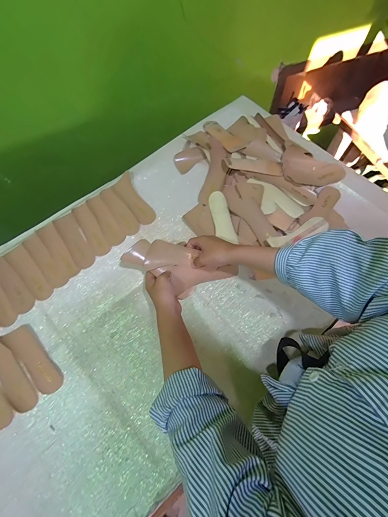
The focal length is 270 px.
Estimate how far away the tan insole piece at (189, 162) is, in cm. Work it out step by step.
Edge pixels: (175, 167), (201, 149)
Physical span ~ 8.3 cm
Span in pixels = sqrt((201 - 175)**2 + (167 - 149)**2) = 32 px
Depth = focal length * physical span / span in pixels = 270 * 8.3 / 32 = 70.0 cm
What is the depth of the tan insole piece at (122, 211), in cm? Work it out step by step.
Edge pixels: (104, 189), (135, 234)
Physical span ~ 13.2 cm
Span in pixels = sqrt((135 - 104)**2 + (234 - 189)**2) = 55 px
Depth = focal length * physical span / span in pixels = 270 * 13.2 / 55 = 64.8 cm
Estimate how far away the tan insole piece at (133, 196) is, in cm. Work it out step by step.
Edge pixels: (120, 179), (149, 224)
Physical span ~ 13.5 cm
Span in pixels = sqrt((149 - 120)**2 + (224 - 179)**2) = 54 px
Depth = focal length * physical span / span in pixels = 270 * 13.5 / 54 = 67.5 cm
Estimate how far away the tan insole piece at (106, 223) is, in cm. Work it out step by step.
Edge pixels: (91, 197), (120, 243)
Physical span ~ 13.1 cm
Span in pixels = sqrt((120 - 91)**2 + (243 - 197)**2) = 54 px
Depth = focal length * physical span / span in pixels = 270 * 13.1 / 54 = 65.5 cm
